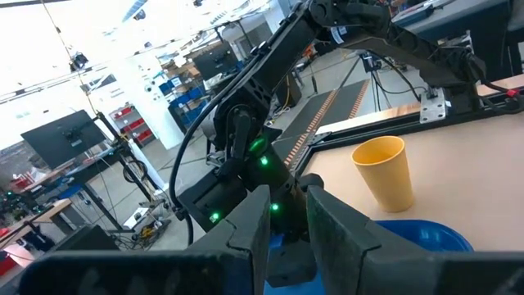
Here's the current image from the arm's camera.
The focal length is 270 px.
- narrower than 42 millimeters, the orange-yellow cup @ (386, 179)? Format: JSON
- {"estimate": false}
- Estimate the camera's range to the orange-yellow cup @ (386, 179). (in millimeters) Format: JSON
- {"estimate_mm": 406}
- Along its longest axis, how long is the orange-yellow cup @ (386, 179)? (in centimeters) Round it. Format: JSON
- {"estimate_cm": 13}
